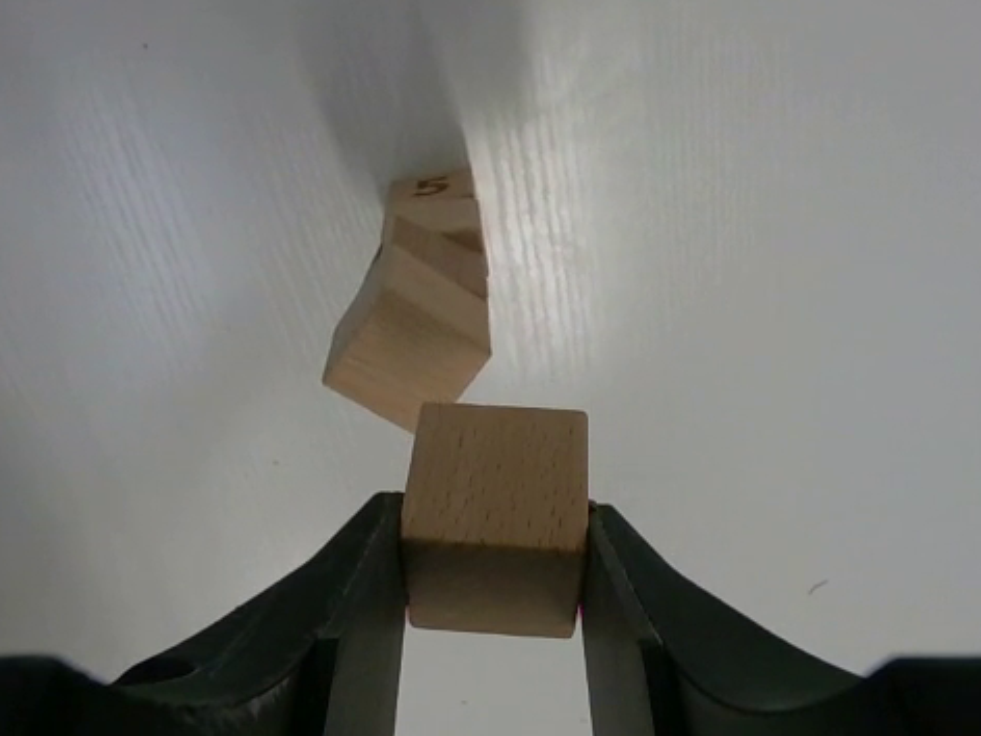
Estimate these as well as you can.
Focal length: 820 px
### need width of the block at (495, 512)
28mm

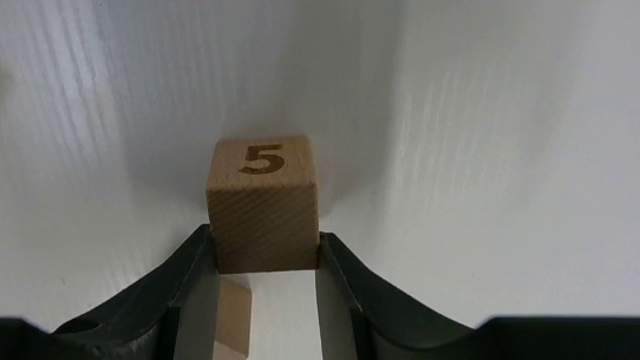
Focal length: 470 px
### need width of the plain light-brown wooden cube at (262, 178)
29mm

